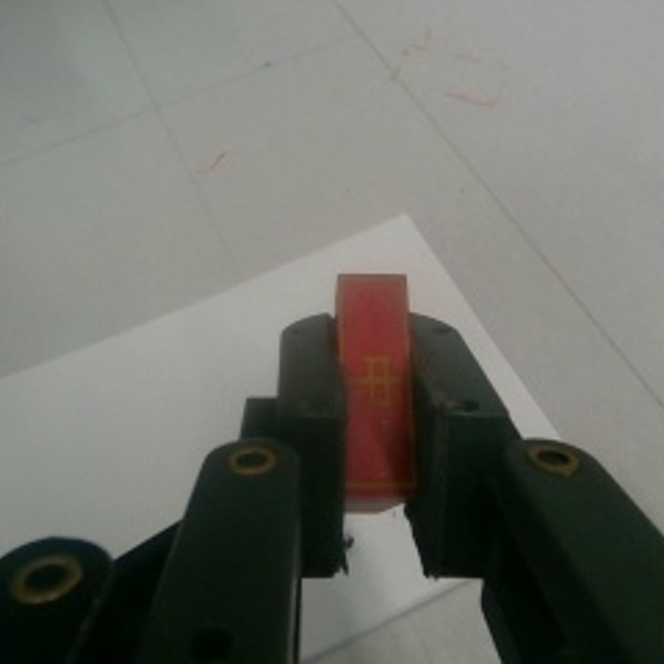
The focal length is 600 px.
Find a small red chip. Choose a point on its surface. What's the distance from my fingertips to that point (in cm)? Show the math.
Where the fingertips would meet: pixel (359, 366), depth ≈ 11.2 cm
Small red chip: pixel (372, 294), depth ≈ 9.6 cm
Forward = object depth - fingertip depth = 9.6 - 11.2 = -1.6 cm
Right of the fingertips ≈ 0.1 cm
Down from the fingertips ≈ -1.2 cm
Total distance = √(forward² + right² + down²) = √((-1.6)² + 0.1² + (-1.2)²) = 2.0 cm
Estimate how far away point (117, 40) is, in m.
0.261
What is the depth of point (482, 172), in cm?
21.3
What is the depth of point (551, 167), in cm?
21.3
